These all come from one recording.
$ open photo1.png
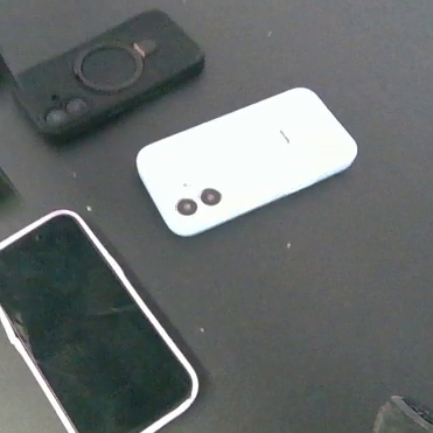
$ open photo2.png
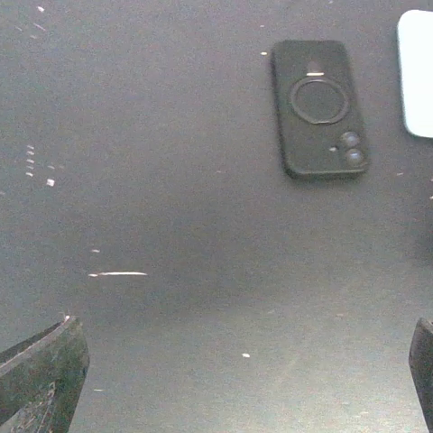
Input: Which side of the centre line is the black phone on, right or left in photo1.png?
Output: left
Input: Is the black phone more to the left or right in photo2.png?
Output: right
